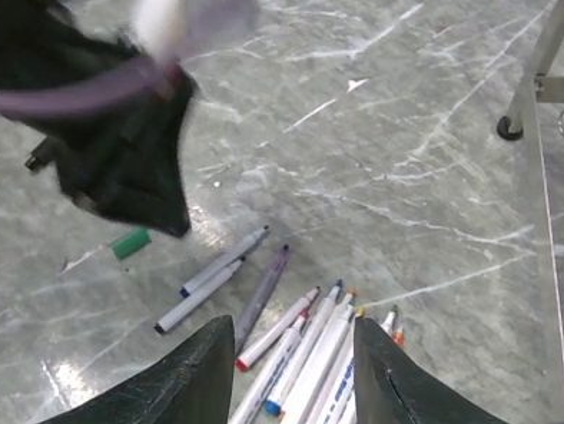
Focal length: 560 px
**How far apart are the surface at x=404, y=12 and the surface at x=16, y=141 in real space, point to point in centimeters?**
39.0

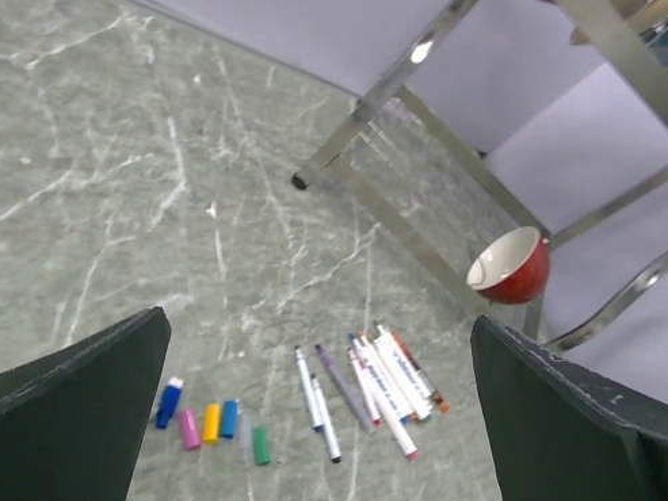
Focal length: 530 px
**How far apart are the surface at x=231, y=440 and the surface at x=445, y=480 in real space, point to point in centimeters?**
25.5

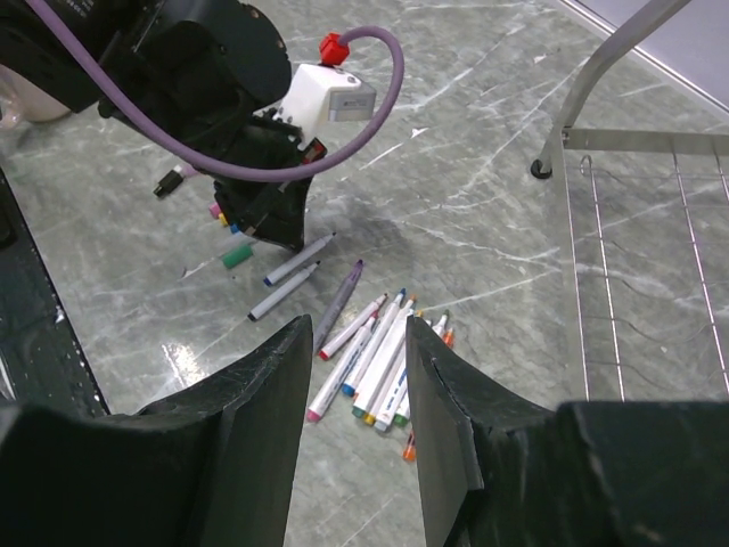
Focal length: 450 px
**How far apart are the surface at x=121, y=223 and the surface at x=279, y=424 in real space, point to point in centimeters?**
46.1

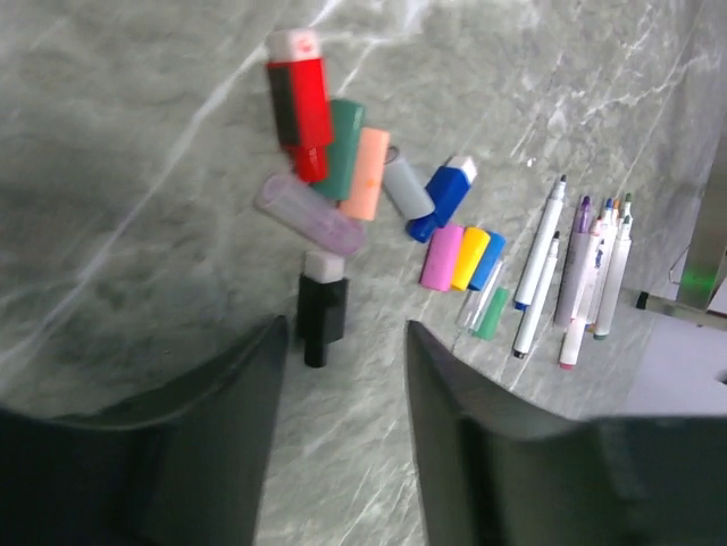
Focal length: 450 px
**How far apart are the surface at x=474, y=386 and the surface at x=720, y=369 in real space, point to point in centimeters?**
78.5

